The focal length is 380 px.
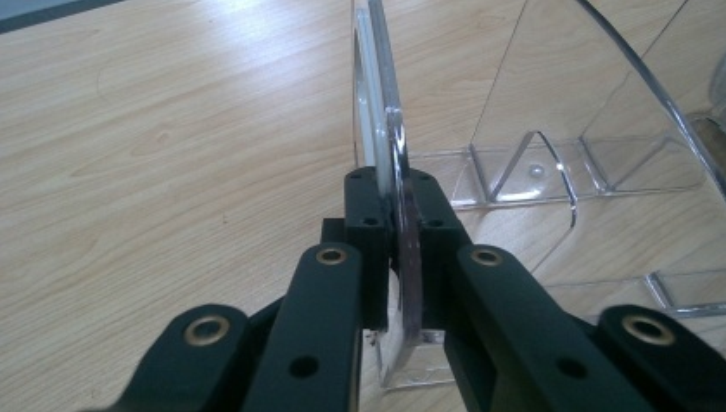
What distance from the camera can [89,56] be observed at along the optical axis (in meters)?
0.32

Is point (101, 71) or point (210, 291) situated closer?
point (210, 291)

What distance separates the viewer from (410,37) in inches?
12.89

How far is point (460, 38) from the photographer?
326mm

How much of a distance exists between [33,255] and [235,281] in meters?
0.12

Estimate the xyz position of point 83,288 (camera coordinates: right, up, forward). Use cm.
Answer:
(-15.6, -4.6, 20.8)

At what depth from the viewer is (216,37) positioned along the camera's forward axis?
0.33 metres

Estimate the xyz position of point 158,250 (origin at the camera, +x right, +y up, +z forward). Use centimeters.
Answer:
(-12.1, -2.6, 22.0)

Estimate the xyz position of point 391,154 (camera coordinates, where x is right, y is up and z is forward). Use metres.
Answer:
(0.007, 0.013, 0.093)

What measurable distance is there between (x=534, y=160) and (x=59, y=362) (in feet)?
0.98

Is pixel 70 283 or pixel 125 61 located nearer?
pixel 70 283

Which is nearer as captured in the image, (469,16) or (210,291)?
(210,291)

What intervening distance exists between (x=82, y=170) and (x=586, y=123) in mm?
355

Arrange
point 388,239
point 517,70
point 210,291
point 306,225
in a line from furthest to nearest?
point 517,70 > point 306,225 > point 210,291 > point 388,239

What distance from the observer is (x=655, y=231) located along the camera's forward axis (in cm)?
22.5

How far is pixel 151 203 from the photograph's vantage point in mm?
238

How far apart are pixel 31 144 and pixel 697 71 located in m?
0.51

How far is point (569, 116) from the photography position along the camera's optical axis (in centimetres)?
27.5

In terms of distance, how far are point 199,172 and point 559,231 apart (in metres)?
0.23

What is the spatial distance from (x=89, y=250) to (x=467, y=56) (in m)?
0.31

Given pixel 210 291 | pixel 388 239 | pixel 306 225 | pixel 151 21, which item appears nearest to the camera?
pixel 388 239

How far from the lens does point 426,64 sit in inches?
12.12

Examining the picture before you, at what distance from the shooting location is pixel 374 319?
0.09 metres
